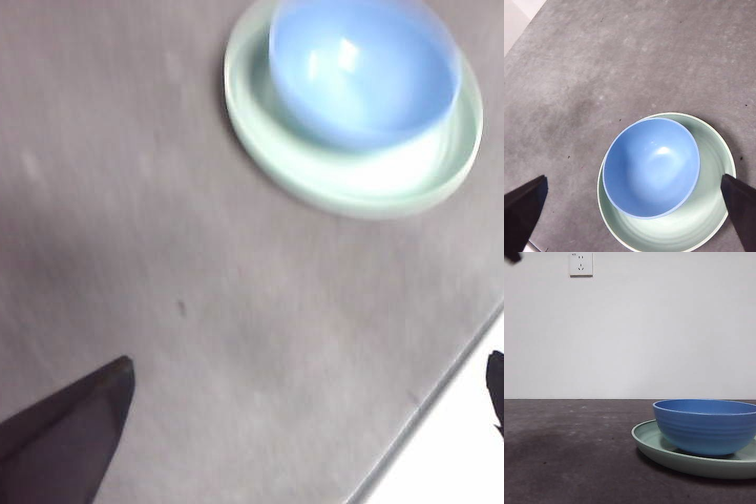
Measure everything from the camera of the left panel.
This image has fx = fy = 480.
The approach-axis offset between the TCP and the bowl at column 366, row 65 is 12 in.
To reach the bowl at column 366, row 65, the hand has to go right.
